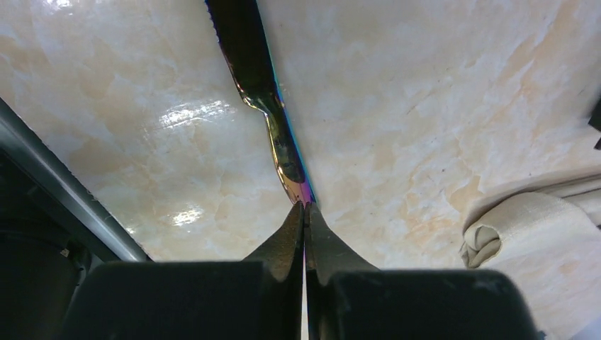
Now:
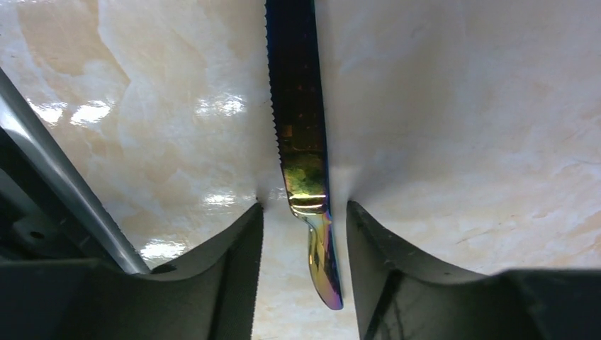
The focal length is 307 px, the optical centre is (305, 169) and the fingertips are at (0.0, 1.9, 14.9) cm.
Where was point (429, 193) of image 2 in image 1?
[367, 55]
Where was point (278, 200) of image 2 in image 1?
[226, 94]
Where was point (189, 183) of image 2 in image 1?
[132, 90]
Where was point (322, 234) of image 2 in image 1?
[278, 121]
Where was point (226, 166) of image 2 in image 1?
[165, 60]
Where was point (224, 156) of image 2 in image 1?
[159, 46]
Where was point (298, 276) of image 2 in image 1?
[267, 190]
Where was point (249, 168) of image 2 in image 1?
[188, 58]
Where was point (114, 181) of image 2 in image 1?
[49, 105]
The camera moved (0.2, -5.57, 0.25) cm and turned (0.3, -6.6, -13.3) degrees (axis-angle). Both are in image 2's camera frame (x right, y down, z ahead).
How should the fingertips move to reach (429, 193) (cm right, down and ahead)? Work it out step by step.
Match in image 1: (367, 55)
Lens distortion: small
With the camera's turn undone = (367, 55) rotated by (-0.3, 6.6, 13.3) degrees = (430, 75)
Parallax in y = 75 − 193 = -118 px
Pixels from centre = 75 − 169 = -94 px
Depth = (focal length × move down − pixels from centre × move ahead) ÷ parallax = (307 × (-5.57) − (-94) × 0.25) ÷ (-118) = (-1709.99 − (-23.5)) ÷ (-118) = -1686.49 ÷ (-118) = 14.3 cm
Right of the camera = (x − centre x) × depth ÷ focal length = (429 − 305) × 14.3 ÷ 307 = 5.8 cm
Down from the camera = (y − centre y) × depth ÷ focal length = (193 − 169) × 14.3 ÷ 307 = 1.1 cm
Offset = (right, down, depth) − fingertips = (5.8, 1.1, 14.3) − (0.0, 1.9, 14.9) = (5.8, -0.8, -0.6) cm
Between the fingers? no
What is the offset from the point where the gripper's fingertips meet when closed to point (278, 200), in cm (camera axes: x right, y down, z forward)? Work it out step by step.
Match in image 1: (226, 94)
Lens distortion: small
With the camera's turn undone = (226, 94) rotated by (-0.3, 6.6, 13.3) degrees = (281, 85)
Parallax in y = 85 − 200 = -115 px
Pixels from centre = 85 − 169 = -84 px
Depth = (focal length × move down − pixels from centre × move ahead) ÷ parallax = (307 × (-5.57) − (-84) × 0.25) ÷ (-115) = (-1709.99 − (-21)) ÷ (-115) = -1688.99 ÷ (-115) = 14.7 cm
Right of the camera = (x − centre x) × depth ÷ focal length = (278 − 305) × 14.7 ÷ 307 = -1.3 cm
Down from the camera = (y − centre y) × depth ÷ focal length = (200 − 169) × 14.7 ÷ 307 = 1.5 cm
Offset = (right, down, depth) − fingertips = (-1.3, 1.5, 14.7) − (0.0, 1.9, 14.9) = (-1.3, -0.4, -0.2) cm
Between the fingers? yes
